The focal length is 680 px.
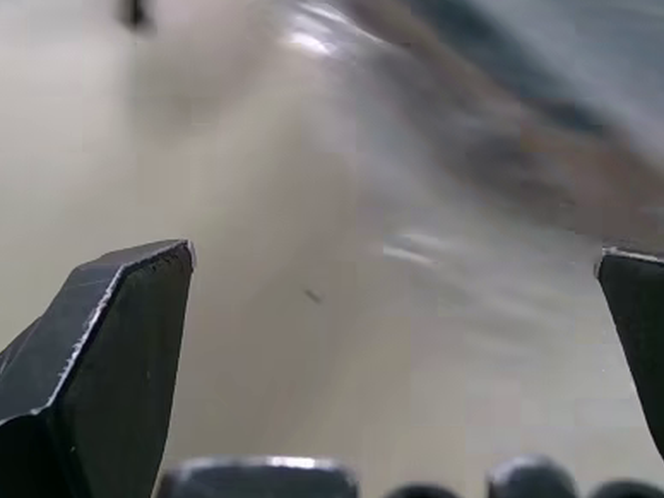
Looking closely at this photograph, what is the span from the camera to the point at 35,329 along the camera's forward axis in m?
0.068

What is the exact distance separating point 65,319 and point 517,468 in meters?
0.046

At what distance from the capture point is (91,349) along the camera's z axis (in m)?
0.066

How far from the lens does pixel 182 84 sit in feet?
0.915

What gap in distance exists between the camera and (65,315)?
6.9 centimetres

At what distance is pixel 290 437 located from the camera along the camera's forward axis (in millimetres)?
196

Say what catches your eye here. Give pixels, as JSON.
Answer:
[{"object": "cap", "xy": [613, 83]}]

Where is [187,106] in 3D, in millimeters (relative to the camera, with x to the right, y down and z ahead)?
(-58, -58, 273)

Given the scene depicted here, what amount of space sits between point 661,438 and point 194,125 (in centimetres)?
21.8

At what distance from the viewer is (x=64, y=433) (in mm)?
60

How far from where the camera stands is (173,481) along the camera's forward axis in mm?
52

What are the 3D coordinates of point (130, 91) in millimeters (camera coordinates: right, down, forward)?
(-83, -65, 280)

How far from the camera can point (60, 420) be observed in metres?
0.060

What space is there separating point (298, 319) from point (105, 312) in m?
0.148

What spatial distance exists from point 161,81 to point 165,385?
21.8 centimetres
